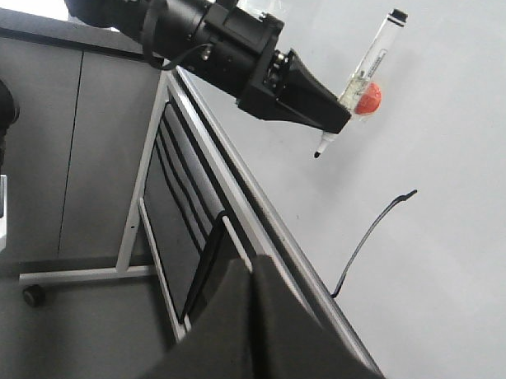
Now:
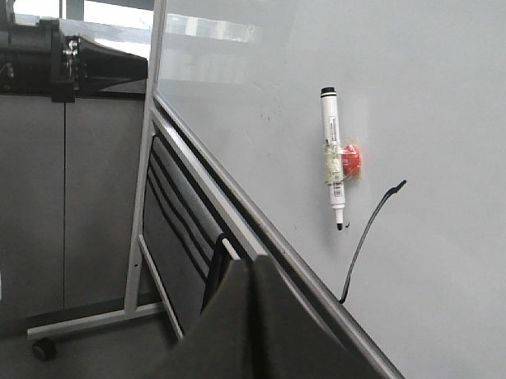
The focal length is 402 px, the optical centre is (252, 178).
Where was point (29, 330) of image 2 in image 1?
[21, 275]
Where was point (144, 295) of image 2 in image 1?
[137, 256]
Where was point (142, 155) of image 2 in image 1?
[153, 119]
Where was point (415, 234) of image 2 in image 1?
[418, 243]
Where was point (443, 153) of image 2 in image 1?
[460, 168]
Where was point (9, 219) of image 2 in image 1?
[14, 165]
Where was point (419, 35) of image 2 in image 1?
[455, 43]
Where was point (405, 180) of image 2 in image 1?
[416, 190]
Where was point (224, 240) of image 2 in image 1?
[224, 217]
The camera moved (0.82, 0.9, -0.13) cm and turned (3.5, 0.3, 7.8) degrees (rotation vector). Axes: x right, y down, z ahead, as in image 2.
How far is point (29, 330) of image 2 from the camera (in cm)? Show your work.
In image 1: (21, 275)
Lens distortion: small
With the camera's turn undone = (21, 275) rotated by (-3.5, -0.3, -7.8) degrees = (31, 333)
Disparity in y = 333 - 330 = 3 px, too small to triangulate
Depth by eye ≈ 122.2 cm
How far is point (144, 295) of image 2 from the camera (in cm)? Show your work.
In image 1: (137, 256)
Lens distortion: small
With the camera's turn undone = (137, 256) rotated by (-3.5, -0.3, -7.8) degrees = (147, 297)
Disparity in x = 147 - 144 = 3 px, too small to triangulate
Depth by eye ≈ 134.6 cm
